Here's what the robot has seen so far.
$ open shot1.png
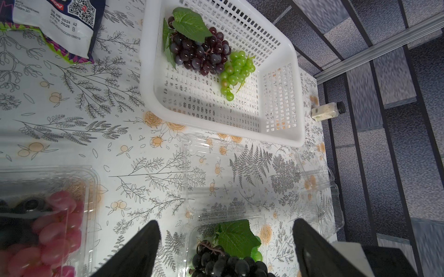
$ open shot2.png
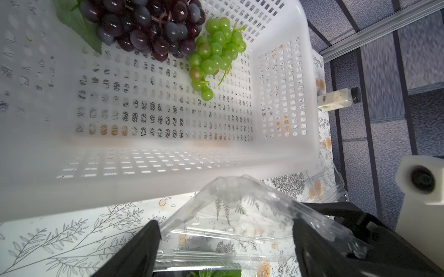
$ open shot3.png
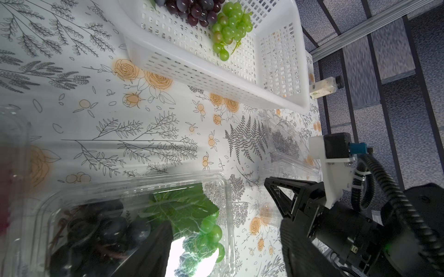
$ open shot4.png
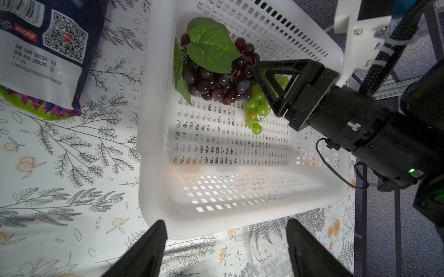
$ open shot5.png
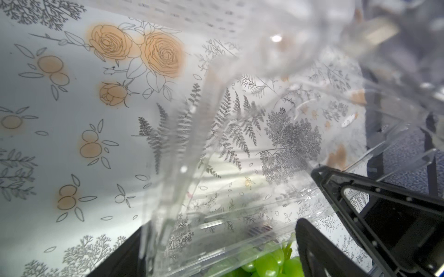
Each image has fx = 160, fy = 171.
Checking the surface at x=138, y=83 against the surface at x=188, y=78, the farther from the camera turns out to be the surface at x=188, y=78.
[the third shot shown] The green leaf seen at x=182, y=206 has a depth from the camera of 172 mm.
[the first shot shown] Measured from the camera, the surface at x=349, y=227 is 613 mm away.
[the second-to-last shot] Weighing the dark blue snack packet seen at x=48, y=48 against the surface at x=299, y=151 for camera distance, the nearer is the dark blue snack packet seen at x=48, y=48.
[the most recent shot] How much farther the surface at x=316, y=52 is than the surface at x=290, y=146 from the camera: 47 mm.
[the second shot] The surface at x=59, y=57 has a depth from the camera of 152 mm.
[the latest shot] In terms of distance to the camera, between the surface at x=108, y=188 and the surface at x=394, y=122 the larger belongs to the surface at x=394, y=122.
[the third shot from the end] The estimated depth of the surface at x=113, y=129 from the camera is 188 mm.
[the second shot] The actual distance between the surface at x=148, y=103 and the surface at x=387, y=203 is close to 712 mm.
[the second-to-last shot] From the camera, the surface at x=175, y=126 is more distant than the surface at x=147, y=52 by 110 mm.
